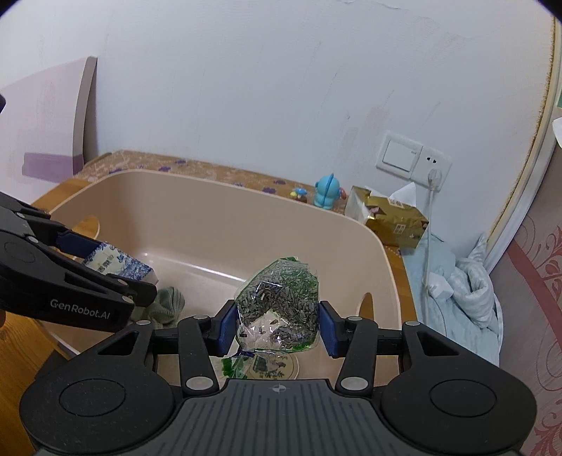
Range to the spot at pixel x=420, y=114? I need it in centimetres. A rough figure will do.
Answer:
45 centimetres
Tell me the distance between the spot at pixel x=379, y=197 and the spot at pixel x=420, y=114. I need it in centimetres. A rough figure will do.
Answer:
23 centimetres
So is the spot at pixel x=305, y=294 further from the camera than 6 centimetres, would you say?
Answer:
yes
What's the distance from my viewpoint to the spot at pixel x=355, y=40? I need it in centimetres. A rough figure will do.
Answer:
39 centimetres
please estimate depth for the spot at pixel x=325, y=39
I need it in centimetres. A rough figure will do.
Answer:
40 centimetres
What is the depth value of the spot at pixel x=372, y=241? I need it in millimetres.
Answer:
234 millimetres
